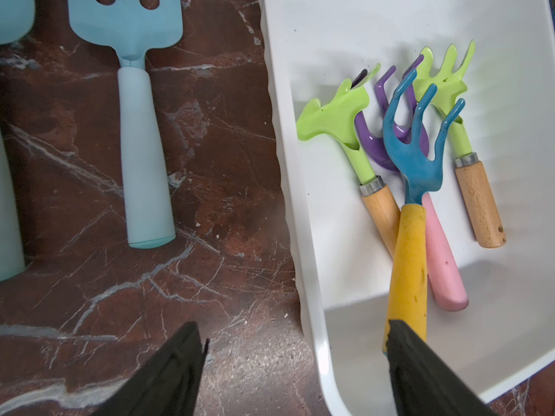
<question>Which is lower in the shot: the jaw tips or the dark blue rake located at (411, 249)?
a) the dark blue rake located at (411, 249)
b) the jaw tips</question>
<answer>b</answer>
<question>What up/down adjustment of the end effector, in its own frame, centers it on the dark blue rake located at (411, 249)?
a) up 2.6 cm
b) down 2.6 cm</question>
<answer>b</answer>
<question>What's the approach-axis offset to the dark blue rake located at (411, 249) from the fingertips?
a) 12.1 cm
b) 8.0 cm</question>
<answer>b</answer>
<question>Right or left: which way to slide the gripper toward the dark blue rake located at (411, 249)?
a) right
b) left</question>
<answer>a</answer>
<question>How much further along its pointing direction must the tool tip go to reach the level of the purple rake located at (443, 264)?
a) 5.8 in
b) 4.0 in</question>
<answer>b</answer>
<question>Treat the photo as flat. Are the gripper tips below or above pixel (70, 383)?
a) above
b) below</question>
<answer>a</answer>
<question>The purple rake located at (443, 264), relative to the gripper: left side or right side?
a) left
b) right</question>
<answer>b</answer>
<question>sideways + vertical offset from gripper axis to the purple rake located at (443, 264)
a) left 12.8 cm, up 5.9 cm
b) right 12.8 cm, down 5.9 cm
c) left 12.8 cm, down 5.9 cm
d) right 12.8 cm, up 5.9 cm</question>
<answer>b</answer>
